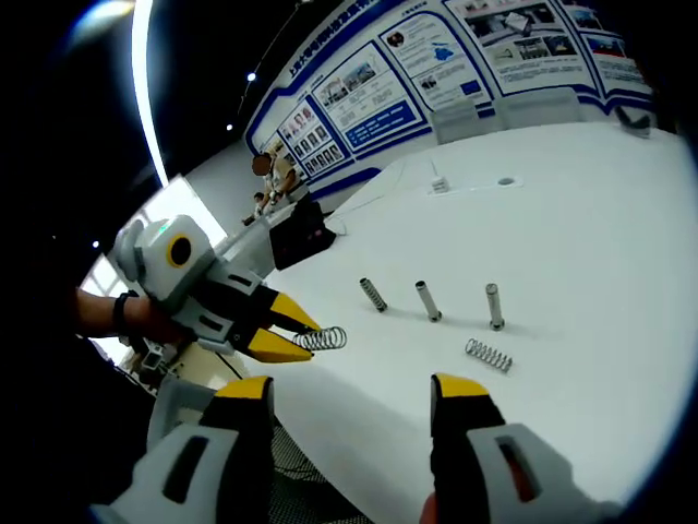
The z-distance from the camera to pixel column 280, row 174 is 2.28 m.
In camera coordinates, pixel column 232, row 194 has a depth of 3.97 m.
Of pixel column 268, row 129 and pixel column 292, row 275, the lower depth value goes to pixel column 292, row 275.
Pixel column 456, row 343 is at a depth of 0.22 m.
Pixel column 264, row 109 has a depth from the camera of 2.95 m.
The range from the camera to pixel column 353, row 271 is 0.46 m.
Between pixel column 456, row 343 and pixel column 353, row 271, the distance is 0.28 m.
